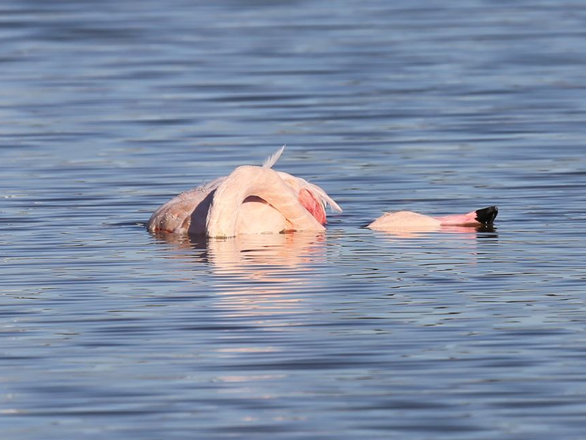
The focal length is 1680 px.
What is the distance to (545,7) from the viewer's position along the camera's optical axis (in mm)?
31217

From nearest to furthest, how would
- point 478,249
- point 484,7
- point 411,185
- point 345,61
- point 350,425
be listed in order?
point 350,425 → point 478,249 → point 411,185 → point 345,61 → point 484,7

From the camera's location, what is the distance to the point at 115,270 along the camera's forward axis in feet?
36.6

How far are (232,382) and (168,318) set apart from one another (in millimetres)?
1495

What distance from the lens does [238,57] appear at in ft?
80.9

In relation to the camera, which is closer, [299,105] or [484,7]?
[299,105]

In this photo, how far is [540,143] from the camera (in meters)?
17.1

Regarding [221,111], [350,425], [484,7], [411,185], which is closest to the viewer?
[350,425]

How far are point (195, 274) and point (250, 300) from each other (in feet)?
3.81

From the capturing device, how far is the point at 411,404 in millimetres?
7582

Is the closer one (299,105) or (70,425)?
(70,425)

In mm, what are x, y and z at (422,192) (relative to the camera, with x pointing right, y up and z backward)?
(1134, 243, -14641)

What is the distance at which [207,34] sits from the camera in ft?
90.8

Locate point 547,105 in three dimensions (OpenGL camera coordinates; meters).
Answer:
(3.00, 1.35, -19.74)

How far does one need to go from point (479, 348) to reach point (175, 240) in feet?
15.0

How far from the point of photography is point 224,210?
1232 cm

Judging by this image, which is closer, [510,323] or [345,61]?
[510,323]

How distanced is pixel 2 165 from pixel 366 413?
9.72m

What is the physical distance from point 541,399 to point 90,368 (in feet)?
7.39

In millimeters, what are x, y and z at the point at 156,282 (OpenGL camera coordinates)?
(-859, -397, -10592)

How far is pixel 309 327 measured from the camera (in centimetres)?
903

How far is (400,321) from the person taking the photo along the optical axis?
918 cm

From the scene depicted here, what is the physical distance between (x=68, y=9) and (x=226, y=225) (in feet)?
64.6
